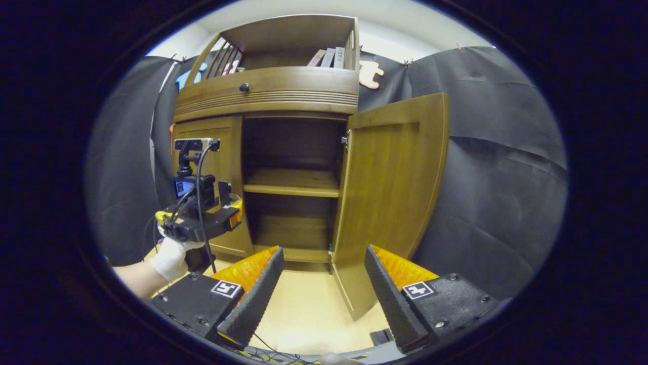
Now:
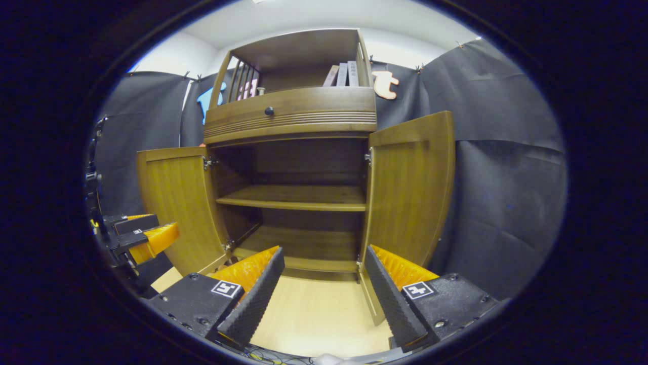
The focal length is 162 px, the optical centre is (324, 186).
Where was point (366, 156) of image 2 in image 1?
[343, 139]
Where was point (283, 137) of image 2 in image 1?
[256, 115]
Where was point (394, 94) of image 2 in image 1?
[377, 84]
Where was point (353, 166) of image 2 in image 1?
[328, 150]
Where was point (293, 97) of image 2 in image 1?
[273, 74]
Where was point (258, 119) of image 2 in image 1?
[231, 96]
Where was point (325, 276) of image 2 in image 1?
[296, 265]
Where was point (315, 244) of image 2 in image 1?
[285, 231]
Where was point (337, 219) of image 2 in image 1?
[308, 206]
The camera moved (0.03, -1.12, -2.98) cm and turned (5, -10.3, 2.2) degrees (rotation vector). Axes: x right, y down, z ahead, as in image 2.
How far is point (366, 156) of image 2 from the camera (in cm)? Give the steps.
Match in image 1: (343, 139)
Lens distortion: too large to triangulate
Depth by eye ~ 39.0 cm
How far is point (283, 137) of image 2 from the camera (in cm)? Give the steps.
Match in image 1: (256, 115)
Lens distortion: too large to triangulate
Depth by eye ~ 40.6 cm
